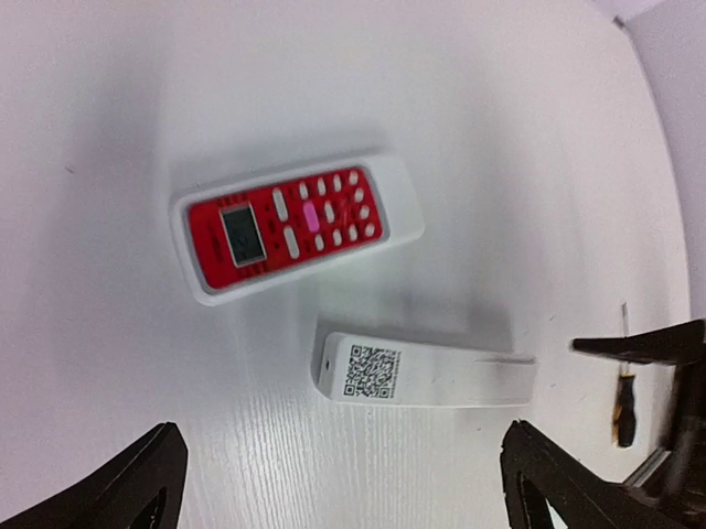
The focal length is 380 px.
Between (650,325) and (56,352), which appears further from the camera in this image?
(650,325)

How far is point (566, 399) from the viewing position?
10.68 inches

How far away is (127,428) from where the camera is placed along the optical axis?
0.153 metres

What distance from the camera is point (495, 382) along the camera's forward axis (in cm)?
21.4

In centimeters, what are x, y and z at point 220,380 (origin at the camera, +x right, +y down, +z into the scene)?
(-6.1, 6.1, 17.4)

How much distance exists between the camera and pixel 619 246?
1.087 ft

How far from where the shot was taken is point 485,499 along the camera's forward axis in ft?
0.748

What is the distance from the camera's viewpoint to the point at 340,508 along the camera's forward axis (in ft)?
0.616

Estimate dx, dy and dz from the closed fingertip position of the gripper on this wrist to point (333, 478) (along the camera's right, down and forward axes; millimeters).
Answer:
(-5, 73, 96)

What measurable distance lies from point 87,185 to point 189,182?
5.5cm

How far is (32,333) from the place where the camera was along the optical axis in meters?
0.140

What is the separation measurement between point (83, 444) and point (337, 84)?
0.252 meters

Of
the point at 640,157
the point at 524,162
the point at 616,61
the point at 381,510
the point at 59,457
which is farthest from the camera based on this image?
the point at 616,61

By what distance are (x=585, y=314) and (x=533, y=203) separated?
0.384 feet

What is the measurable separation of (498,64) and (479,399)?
0.906ft

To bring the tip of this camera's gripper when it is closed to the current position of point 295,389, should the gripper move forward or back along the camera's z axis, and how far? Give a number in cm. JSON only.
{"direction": "forward", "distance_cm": 9.5}

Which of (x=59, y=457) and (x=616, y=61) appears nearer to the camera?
(x=59, y=457)

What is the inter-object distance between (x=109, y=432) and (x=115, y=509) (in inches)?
4.67

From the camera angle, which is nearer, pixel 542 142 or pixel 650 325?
pixel 542 142

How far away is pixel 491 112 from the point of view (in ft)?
0.889

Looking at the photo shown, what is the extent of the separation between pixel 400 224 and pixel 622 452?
397 millimetres

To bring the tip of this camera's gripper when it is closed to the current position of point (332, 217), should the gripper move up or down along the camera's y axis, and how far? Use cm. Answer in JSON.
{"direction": "up", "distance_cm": 7.3}

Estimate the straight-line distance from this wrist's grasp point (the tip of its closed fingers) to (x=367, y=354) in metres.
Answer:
0.092

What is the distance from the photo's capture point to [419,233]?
0.210 metres

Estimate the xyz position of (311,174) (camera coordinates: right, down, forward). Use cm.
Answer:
(-1.6, -4.3, 18.9)

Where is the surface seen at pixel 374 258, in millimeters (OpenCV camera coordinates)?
(18, 0, 215)

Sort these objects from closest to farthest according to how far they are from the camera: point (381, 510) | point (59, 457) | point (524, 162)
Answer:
1. point (59, 457)
2. point (381, 510)
3. point (524, 162)
